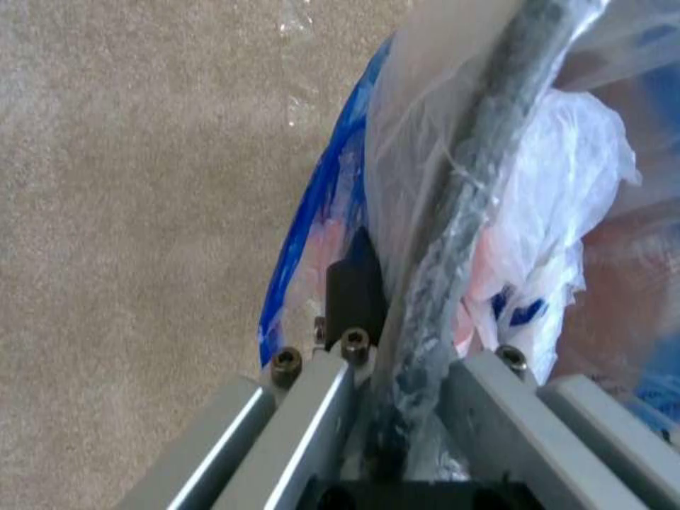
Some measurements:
Q1. What distance is there between the spot at pixel (135, 264) and the spot at pixel (262, 100)?
A) 0.200 m B) 0.389 m
A1. A)

Q2. What distance is there between the spot at pixel (30, 344) and the spot at pixel (144, 226)?
A) 0.137 m B) 0.097 m
A2. A)

Q3. What distance is there between the spot at pixel (414, 359) and the spot at pixel (278, 440)?
A) 0.019 m B) 0.041 m C) 0.089 m D) 0.009 m
A3. B)

Q4. the spot at pixel (30, 344) or the spot at pixel (278, 440) nearer to camera
A) the spot at pixel (278, 440) B) the spot at pixel (30, 344)
A4. A)

